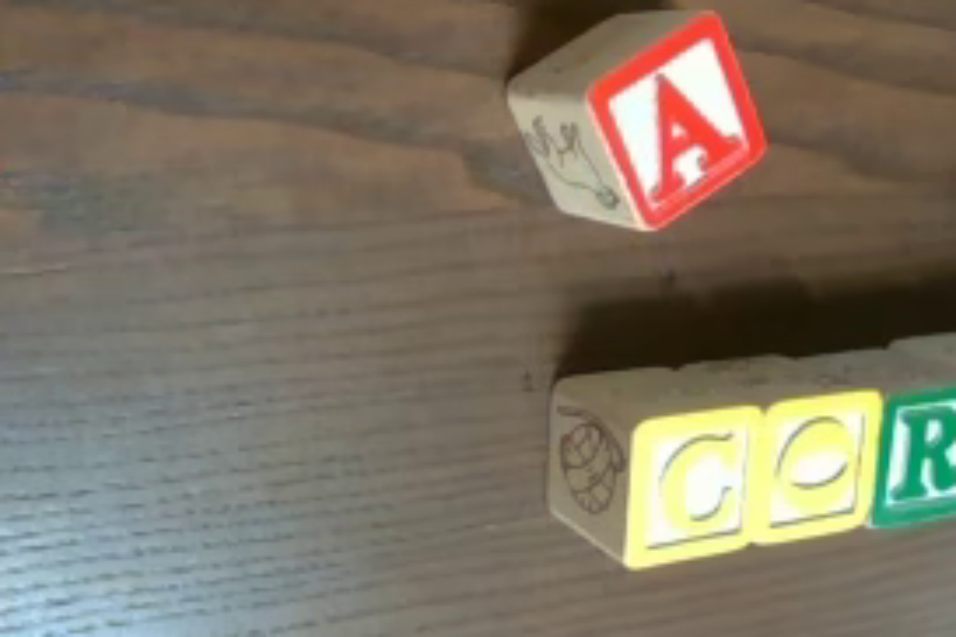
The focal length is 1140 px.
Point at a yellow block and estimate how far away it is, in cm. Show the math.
Position in the image: (821, 432)
Opposite edges: (811, 536), (820, 396)
Span in pixels = √((820 − 811)² + (536 − 396)²) = 140 px
Actual span ≈ 2.9 cm
Distance from the camera = focal length × actual span / span in pixels = 1140 × 2.9 / 140 = 23.6 cm
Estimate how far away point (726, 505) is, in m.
0.220
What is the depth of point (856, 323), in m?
0.262
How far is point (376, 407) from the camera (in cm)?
22.2
